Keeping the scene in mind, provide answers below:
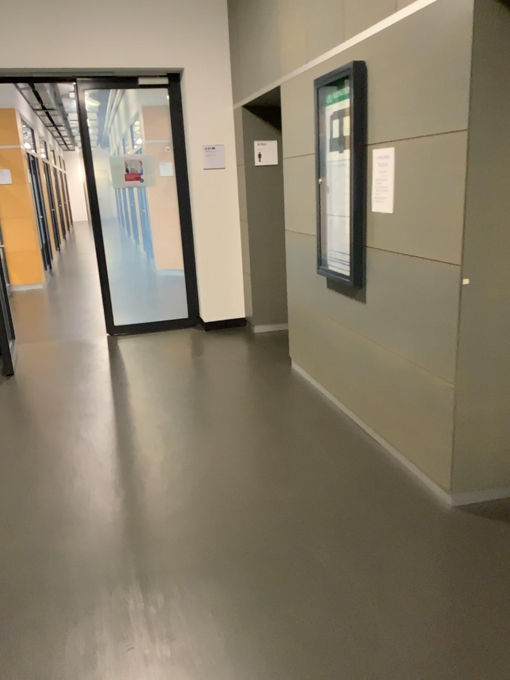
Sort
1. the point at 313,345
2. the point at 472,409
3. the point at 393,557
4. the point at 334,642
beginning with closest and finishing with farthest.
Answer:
the point at 334,642
the point at 393,557
the point at 472,409
the point at 313,345

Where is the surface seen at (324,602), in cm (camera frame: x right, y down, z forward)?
(25, 95, 198)

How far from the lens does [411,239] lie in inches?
101

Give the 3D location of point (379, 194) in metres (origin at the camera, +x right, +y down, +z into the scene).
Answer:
(0.62, -0.69, 2.77)

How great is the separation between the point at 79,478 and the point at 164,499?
1.77ft

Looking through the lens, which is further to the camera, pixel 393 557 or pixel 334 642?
pixel 393 557

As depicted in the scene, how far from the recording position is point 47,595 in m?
2.09

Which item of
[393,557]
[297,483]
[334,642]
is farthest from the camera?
[297,483]

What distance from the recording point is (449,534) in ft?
7.60

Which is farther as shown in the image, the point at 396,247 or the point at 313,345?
the point at 313,345

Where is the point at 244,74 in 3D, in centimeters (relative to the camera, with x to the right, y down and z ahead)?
(-8, -222, 482)

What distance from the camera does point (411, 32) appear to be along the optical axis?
2.34m

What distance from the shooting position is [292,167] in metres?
3.87

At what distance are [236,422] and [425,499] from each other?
1320 mm

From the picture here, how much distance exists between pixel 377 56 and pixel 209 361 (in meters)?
2.73

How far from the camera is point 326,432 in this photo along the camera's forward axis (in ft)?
10.9

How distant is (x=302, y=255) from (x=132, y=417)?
160 centimetres

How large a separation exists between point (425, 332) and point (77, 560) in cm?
178

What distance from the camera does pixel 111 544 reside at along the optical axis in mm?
2365

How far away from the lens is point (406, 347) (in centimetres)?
273

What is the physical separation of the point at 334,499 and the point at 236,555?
1.92 feet

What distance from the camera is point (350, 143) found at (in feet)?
9.59

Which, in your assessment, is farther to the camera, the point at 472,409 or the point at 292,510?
the point at 292,510
